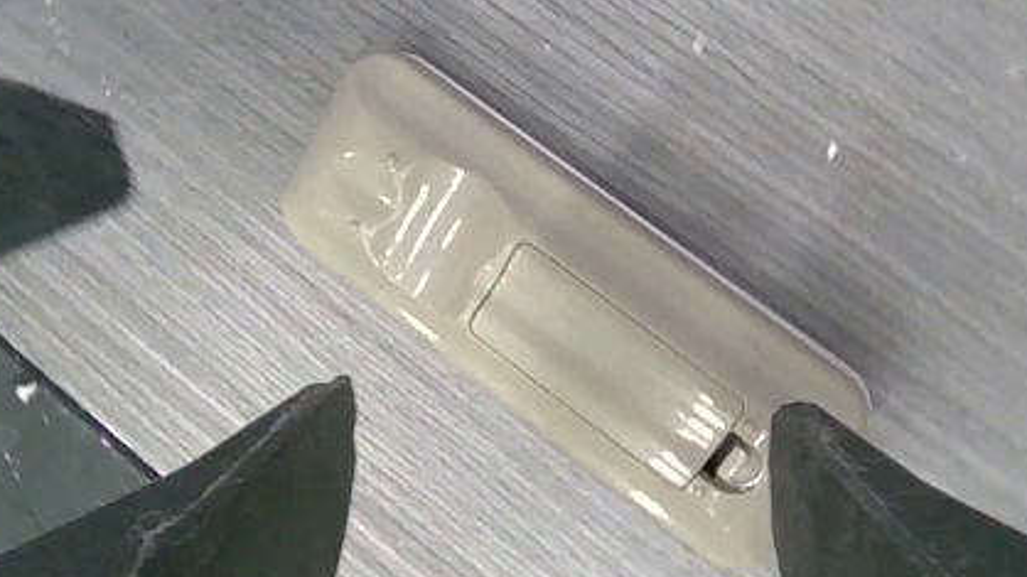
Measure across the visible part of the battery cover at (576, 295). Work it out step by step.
Actual span ~ 4.8 cm
Edges: (502, 397), (638, 211)
Apparent span = sqrt((638 - 502)**2 + (397 - 211)**2) = 230 px
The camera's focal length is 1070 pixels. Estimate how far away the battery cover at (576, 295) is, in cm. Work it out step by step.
Distance = focal length * actual span / apparent span = 1070 * 4.8 / 230 = 22.3 cm
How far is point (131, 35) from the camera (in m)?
0.263
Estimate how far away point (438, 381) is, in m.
0.254
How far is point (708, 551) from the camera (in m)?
0.218
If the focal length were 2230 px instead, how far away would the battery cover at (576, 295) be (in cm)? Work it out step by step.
Distance = focal length * actual span / apparent span = 2230 * 4.8 / 230 = 46.5 cm
